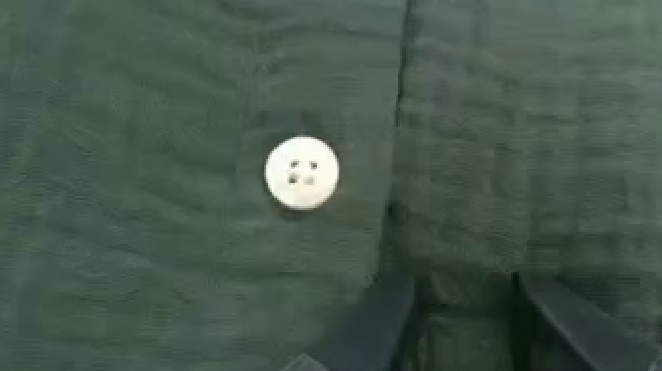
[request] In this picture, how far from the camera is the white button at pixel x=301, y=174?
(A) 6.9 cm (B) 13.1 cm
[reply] (B) 13.1 cm
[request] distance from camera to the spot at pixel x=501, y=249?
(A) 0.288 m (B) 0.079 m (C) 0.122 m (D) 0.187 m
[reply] (C) 0.122 m
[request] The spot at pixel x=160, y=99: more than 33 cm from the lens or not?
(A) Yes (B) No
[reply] (B) No
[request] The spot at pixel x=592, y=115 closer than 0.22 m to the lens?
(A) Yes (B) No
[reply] (A) Yes
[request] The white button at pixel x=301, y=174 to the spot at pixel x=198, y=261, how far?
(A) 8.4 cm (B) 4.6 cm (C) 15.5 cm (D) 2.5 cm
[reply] (D) 2.5 cm
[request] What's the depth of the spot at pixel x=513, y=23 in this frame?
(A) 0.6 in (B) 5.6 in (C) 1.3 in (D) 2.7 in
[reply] (B) 5.6 in
